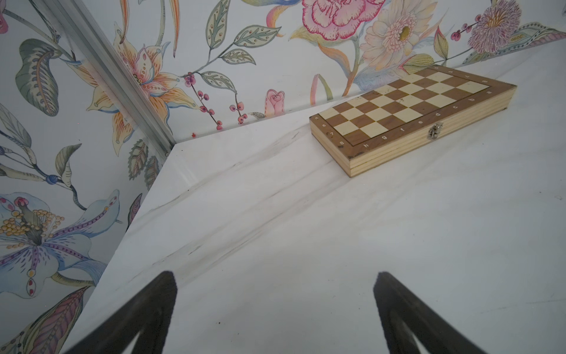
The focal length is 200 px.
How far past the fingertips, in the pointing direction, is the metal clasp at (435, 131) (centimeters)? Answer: 18 cm
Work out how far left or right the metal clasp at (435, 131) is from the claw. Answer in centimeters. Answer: 20 cm right
